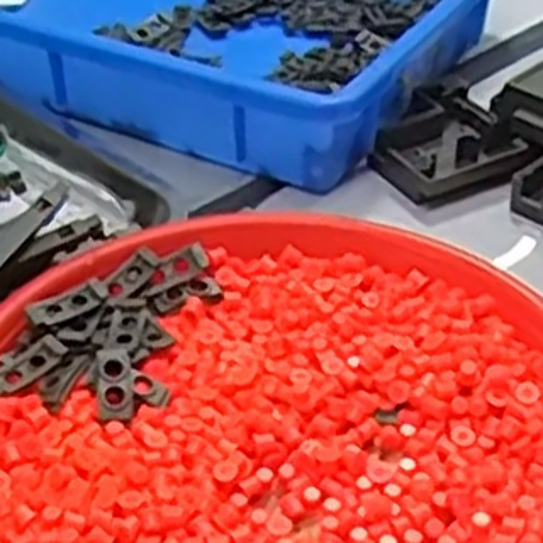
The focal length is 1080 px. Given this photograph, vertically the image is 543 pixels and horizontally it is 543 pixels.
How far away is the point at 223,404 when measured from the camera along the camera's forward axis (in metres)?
0.42

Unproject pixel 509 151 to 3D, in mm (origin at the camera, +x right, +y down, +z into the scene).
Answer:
(123, -61, 571)

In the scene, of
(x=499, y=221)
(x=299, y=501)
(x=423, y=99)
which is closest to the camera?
(x=299, y=501)

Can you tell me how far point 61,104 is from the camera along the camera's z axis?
627 millimetres

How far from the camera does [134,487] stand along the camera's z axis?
14.96 inches

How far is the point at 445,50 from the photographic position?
25.54 inches

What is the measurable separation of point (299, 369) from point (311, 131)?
155 mm

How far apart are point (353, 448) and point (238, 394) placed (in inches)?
2.03

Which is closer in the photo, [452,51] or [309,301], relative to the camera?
[309,301]

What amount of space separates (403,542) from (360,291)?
13.4 cm

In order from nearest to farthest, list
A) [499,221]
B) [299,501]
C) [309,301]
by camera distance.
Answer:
[299,501] → [309,301] → [499,221]

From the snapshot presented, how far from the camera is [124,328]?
45.4 cm

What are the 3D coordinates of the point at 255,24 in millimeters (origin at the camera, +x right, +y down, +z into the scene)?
(-11, -164, 730)

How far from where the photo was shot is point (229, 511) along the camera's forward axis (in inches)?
15.11

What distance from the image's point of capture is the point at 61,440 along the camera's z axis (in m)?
0.40

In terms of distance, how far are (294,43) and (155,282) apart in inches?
11.23

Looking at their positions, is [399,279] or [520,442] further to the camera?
[399,279]

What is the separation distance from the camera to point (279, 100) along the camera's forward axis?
1.771 feet

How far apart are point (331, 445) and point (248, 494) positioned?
0.120ft

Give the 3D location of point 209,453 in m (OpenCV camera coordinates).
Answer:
(-0.023, 0.068, 0.399)

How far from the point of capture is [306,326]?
459mm

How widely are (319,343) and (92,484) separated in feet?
0.38

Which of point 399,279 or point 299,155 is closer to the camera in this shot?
point 399,279
